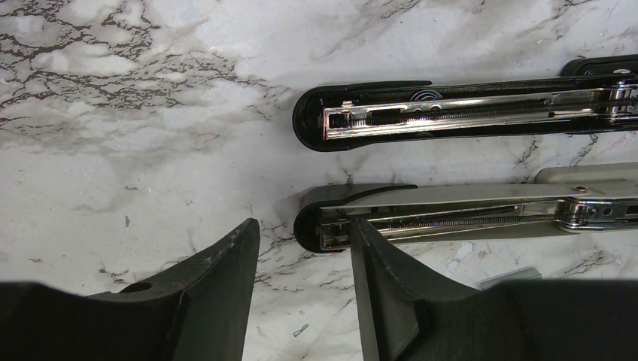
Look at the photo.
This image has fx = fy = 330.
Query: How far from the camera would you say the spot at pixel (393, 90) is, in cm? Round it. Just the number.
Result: 14
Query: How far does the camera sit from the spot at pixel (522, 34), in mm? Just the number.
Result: 154
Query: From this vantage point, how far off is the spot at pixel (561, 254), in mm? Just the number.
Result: 206
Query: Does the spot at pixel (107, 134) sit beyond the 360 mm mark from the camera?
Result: nope
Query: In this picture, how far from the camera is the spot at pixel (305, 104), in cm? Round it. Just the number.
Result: 13
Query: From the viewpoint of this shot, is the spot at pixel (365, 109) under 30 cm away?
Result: yep
